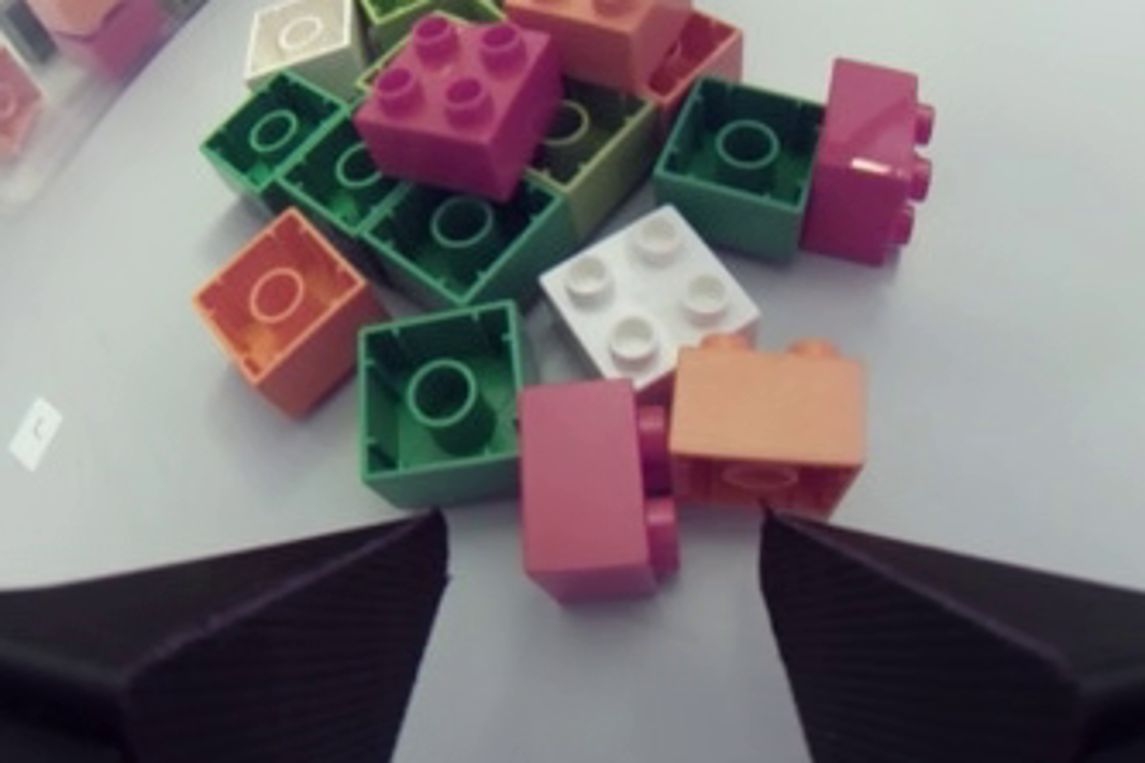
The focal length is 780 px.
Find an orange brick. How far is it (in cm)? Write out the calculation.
Location: (765, 407)
Edges: (671, 414), (863, 432)
Apparent span = sqrt((863 - 671)^2 + (432 - 414)^2) = 193 px
Real span: about 3.1 cm
Distance from the camera = focal length * real span / apparent span = 780 * 3.1 / 193 = 12.5 cm
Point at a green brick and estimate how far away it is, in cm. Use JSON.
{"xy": [438, 362], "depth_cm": 14.6}
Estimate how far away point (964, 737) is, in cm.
5.4
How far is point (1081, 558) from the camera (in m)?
0.131
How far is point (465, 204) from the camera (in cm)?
16.2
